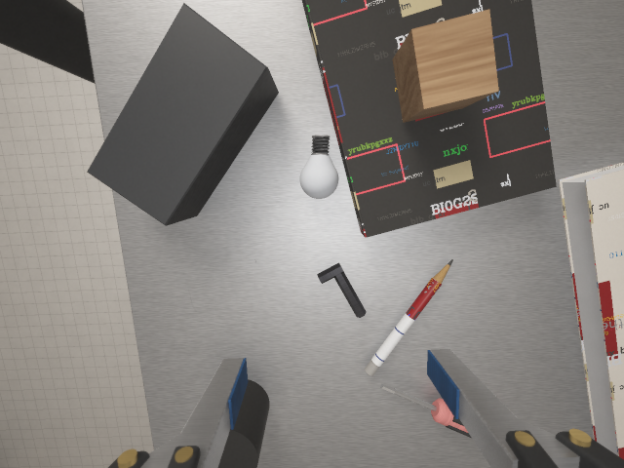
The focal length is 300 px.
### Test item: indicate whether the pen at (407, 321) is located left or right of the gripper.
right

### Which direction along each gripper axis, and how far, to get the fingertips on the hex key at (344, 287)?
right by 1.3 cm, up by 0.8 cm, forward by 8.2 cm

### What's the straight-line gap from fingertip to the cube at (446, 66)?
14.5 cm

